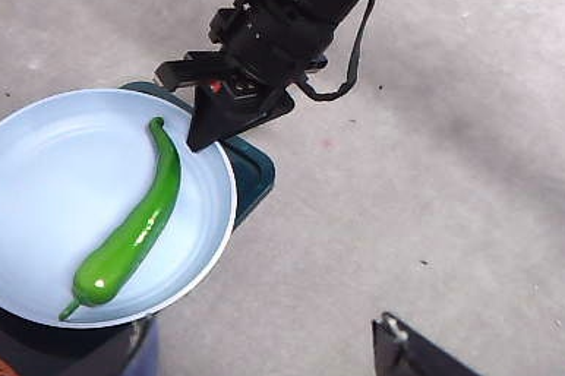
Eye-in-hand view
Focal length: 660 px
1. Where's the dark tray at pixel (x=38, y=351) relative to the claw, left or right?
left
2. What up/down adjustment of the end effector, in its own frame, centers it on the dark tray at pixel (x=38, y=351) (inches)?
6.9 down
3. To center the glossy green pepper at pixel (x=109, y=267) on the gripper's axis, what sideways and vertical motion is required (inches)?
4.3 to the left, then 5.0 down
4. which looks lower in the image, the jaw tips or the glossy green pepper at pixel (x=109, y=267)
the jaw tips
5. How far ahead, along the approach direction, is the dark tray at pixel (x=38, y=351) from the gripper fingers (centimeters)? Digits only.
26.3
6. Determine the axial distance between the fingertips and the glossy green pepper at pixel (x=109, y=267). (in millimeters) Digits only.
293
